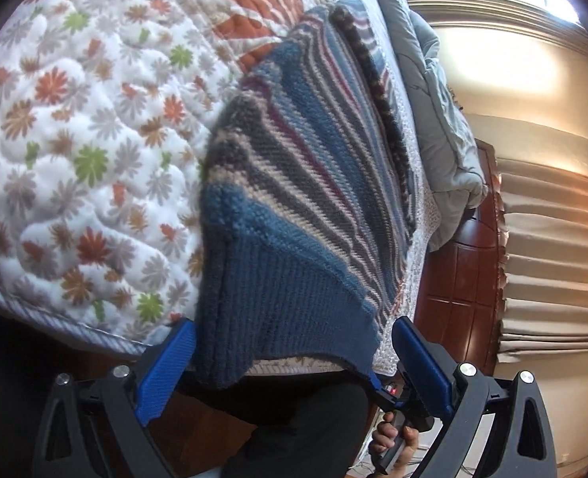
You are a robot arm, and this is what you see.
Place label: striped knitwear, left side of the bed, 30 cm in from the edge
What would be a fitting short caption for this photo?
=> Striped knitwear laid on a bed
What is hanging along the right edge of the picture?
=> It is a pale beige curtain.
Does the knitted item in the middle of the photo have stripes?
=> Yes, it does.
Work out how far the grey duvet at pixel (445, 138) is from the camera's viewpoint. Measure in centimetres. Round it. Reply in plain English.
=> About 84 cm.
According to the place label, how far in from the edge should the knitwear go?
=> 30 cm
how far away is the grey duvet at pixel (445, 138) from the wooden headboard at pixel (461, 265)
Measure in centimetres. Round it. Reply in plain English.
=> It comes to 73 cm.
